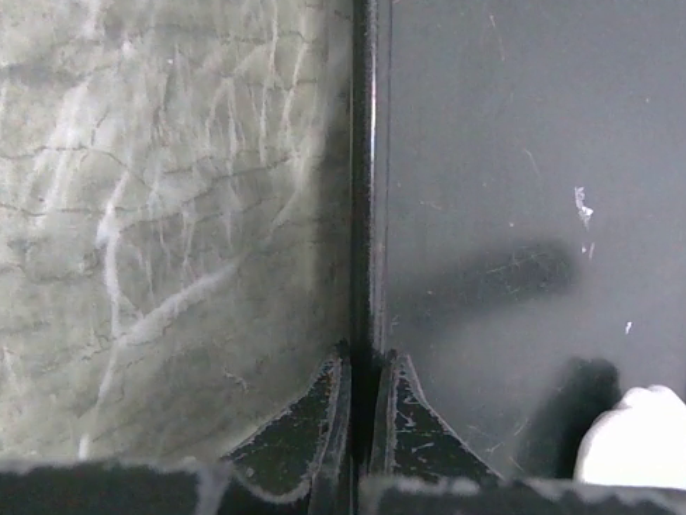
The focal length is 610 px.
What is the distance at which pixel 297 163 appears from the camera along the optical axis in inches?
5.49

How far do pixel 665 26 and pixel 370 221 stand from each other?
0.429 feet

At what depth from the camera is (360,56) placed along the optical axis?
0.132 m

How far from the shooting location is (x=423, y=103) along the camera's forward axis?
0.149 metres

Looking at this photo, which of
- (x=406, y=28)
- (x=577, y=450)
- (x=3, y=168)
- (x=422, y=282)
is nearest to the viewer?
(x=3, y=168)

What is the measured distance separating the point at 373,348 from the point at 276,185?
4.2 cm

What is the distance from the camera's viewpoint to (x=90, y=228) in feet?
0.399

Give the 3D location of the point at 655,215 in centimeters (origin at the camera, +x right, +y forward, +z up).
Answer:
(11.3, 21.1, 1.5)

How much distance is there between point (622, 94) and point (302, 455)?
16.1 cm

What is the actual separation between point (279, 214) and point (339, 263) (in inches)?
0.82

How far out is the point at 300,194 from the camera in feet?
0.465

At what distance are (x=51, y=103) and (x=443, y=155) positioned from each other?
89 millimetres

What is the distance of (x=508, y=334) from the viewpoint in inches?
7.34

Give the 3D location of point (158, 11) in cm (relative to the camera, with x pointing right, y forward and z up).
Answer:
(-3.4, 11.8, 4.5)

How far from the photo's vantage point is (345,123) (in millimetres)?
143

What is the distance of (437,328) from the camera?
0.562 feet

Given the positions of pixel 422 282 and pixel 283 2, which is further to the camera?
pixel 422 282

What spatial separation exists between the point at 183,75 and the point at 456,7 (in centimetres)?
6.8

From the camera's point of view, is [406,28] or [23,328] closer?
[23,328]

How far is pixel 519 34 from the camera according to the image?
0.160 m

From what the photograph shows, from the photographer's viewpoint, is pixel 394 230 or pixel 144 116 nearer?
pixel 144 116

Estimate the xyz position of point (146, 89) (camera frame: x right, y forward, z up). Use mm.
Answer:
(-37, 120, 32)

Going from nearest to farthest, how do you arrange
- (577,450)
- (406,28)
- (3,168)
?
(3,168), (406,28), (577,450)
